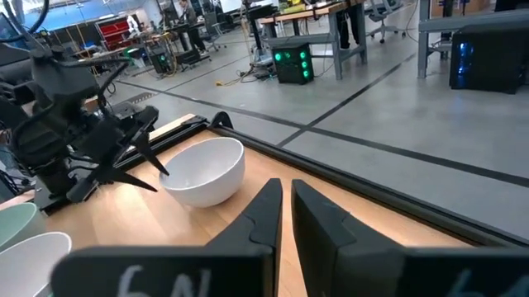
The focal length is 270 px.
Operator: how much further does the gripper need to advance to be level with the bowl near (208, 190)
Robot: 26.1 cm
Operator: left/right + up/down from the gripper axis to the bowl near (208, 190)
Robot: 9.4 cm to the left and 14.8 cm down
